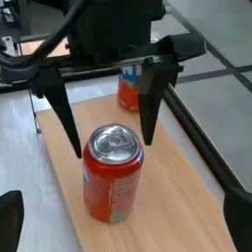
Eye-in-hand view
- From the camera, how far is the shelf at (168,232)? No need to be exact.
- Roughly 37 centimeters from the viewpoint.
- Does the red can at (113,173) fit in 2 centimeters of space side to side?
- no
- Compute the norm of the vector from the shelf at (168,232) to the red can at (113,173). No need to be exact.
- About 14 centimeters, straight-line.
